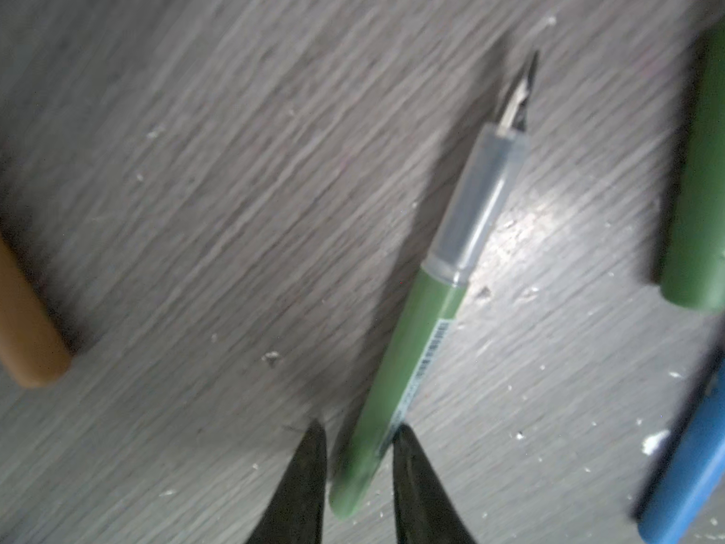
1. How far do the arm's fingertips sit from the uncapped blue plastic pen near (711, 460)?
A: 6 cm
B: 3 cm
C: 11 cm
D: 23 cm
C: 11 cm
